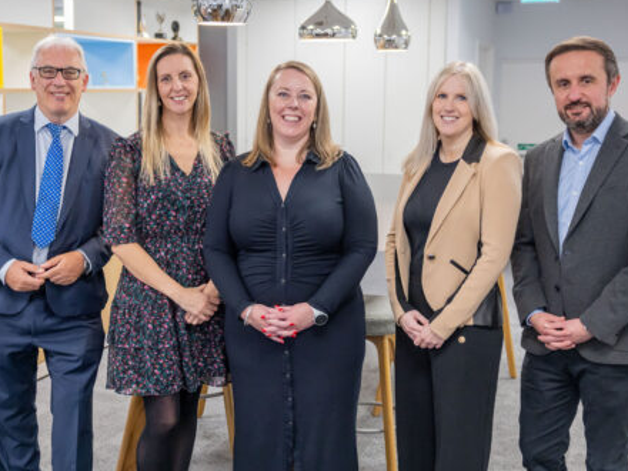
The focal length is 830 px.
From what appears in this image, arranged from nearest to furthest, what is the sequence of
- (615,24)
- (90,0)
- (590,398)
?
(590,398), (90,0), (615,24)

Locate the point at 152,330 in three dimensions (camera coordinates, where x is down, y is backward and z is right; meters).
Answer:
(0.29, -2.56, -0.50)

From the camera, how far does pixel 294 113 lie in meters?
2.50

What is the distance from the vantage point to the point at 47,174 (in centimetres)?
263

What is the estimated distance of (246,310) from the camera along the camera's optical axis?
2441 millimetres

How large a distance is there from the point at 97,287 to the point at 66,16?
10.6 ft

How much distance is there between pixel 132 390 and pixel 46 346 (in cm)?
34

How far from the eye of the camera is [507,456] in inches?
144

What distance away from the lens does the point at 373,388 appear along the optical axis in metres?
4.46

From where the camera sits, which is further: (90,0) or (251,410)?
(90,0)

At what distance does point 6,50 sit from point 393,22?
237cm

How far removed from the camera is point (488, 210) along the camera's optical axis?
2415 mm

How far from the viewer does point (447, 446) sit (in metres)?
2.52

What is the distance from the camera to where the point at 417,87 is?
8.74 m

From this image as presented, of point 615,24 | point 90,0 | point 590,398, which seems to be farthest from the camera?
point 615,24

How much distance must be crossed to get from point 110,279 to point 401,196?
3.04 metres

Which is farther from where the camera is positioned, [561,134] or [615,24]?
[615,24]

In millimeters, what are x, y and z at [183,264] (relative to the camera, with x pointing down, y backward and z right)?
(91, -2580, -407)

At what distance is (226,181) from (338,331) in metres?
0.57

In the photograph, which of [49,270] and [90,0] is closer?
[49,270]

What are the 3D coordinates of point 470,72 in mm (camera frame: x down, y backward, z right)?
(-482, -2468, 460)

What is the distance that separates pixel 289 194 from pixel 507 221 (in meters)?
0.64

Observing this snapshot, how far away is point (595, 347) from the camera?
2346 mm
